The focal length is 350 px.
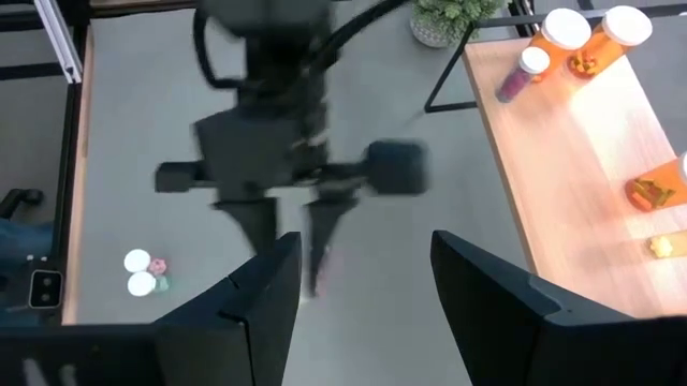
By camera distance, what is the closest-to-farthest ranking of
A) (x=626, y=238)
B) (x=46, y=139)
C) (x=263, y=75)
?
(x=263, y=75)
(x=626, y=238)
(x=46, y=139)

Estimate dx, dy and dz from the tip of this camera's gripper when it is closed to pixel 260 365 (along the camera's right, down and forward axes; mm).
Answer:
(-26, 14, -43)

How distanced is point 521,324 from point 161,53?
63.9cm

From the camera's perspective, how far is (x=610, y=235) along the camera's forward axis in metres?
0.342

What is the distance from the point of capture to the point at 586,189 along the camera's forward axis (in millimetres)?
357

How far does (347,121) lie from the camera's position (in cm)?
53.3

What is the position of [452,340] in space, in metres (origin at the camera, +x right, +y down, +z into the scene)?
(0.142, 0.188, 0.439)

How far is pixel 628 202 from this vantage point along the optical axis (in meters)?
0.354

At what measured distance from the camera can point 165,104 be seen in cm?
52.8

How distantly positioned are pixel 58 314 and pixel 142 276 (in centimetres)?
14.0

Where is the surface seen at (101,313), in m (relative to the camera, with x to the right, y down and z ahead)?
(-0.297, 0.152, 0.431)

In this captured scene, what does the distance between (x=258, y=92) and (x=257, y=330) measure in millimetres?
162

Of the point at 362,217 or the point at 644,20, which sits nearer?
the point at 644,20

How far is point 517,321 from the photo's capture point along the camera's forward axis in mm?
66

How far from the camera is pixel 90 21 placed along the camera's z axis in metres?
0.566

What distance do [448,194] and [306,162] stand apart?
33.8 centimetres

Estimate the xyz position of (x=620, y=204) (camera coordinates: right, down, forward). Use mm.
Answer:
(287, 13, 353)

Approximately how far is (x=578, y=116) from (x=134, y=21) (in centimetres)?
66.7

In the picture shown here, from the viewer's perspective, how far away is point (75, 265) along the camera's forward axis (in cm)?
44.8

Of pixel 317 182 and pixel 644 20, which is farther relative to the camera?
pixel 644 20

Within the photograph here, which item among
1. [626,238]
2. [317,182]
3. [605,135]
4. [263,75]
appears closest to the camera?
[263,75]

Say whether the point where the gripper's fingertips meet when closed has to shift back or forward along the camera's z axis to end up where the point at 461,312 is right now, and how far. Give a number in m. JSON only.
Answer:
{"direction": "back", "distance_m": 0.021}

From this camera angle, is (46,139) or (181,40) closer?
(46,139)

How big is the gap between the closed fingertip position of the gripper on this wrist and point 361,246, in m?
0.368

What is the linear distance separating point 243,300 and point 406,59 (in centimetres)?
57.8

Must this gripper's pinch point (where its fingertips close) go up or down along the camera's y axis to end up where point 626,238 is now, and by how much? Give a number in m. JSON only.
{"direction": "down", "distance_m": 0.028}

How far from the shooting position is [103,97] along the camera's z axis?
20.83 inches
